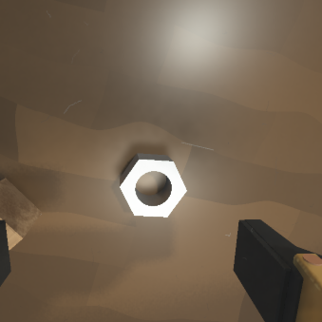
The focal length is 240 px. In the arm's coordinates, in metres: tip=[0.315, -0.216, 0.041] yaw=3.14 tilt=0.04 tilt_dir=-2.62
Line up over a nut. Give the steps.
Nut: pixel (156, 201)
Going straight down, the gripper lands at: (122, 182)
Offset right in the image: about 0.024 m
Offset up in the image: about -0.010 m
Image right, in the arm's axes = (cos(yaw), sin(yaw)) = (cos(3.14), sin(3.14)) = (-1.000, 0.002)
Image up, in the arm's axes = (-sin(yaw), cos(yaw)) = (-0.002, -1.000)
Move = offset right * image right + offset up * image up = 0.024 * (-1.000, 0.002) + (-0.010) * (-0.002, -1.000) = (-0.024, 0.010) m
New position = tip + move = (0.315, -0.216) + (-0.024, 0.010) = (0.291, -0.206) m
Length of the move = sqrt((-0.024)^2 + 0.010^2) = 0.026 m
Lined up before the move (within 0.02 m)? 0.026 >= 0.02, so no
